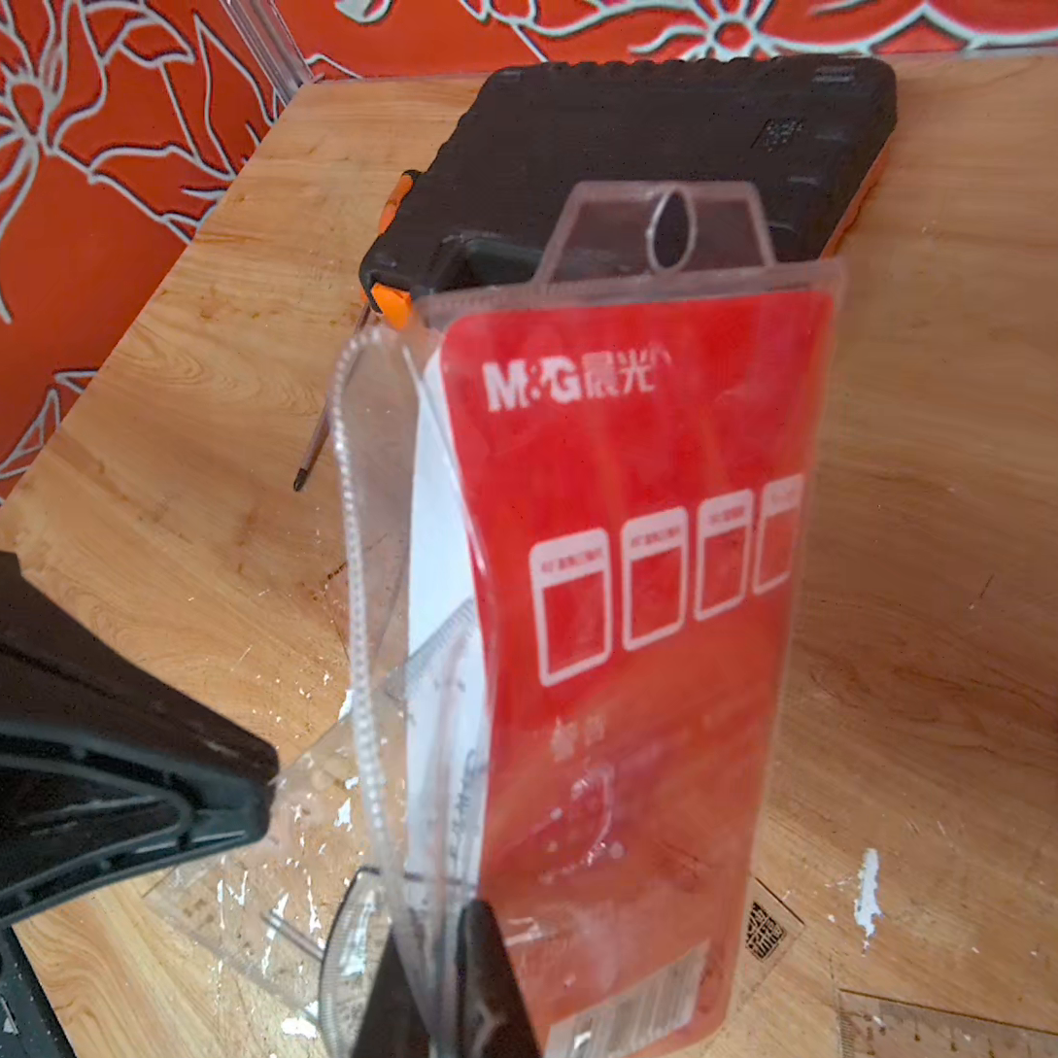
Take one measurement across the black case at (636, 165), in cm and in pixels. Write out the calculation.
Actual size ≈ 27.5 cm
Edges: (413, 186), (885, 142)
Size in the image = √((885 - 413)² + (186 - 142)²) = 474 px
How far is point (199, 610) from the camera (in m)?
0.46
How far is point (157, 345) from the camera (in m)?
0.63
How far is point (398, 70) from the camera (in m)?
0.65
